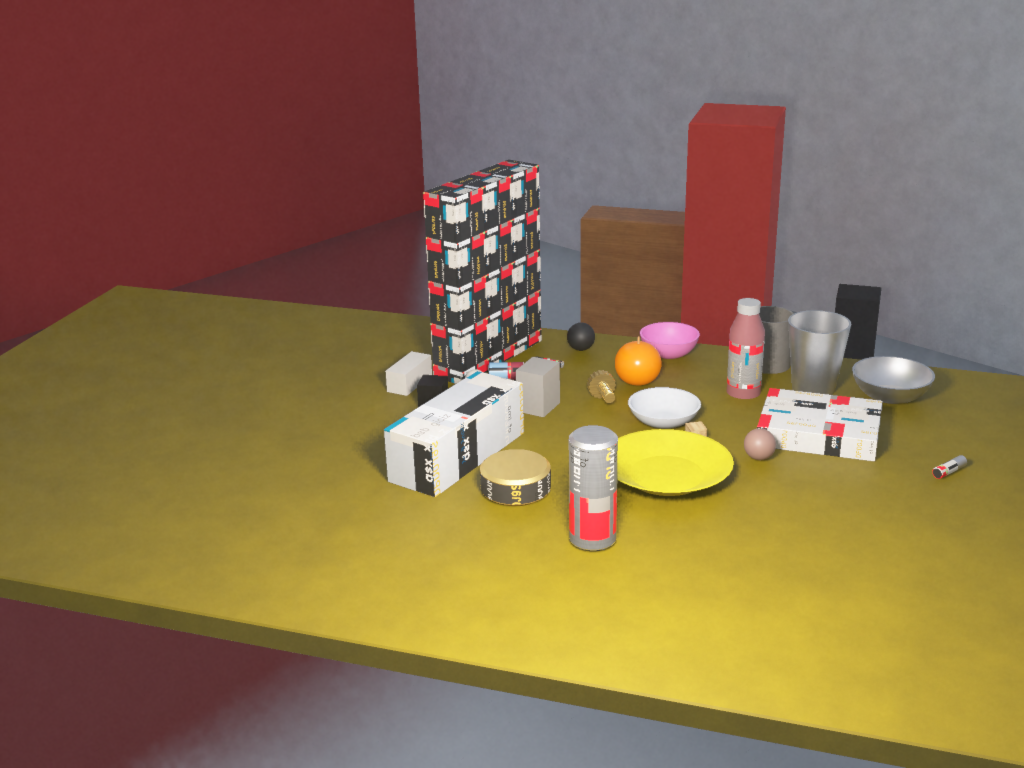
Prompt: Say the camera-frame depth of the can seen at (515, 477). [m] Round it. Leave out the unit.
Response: 1.5

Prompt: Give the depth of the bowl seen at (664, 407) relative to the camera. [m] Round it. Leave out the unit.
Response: 1.7

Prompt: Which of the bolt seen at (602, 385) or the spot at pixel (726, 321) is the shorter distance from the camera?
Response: bolt seen at (602, 385)

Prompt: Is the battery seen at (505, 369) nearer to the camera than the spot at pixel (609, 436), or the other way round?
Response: spot at pixel (609, 436)

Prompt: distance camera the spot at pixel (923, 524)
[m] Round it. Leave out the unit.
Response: 1.4

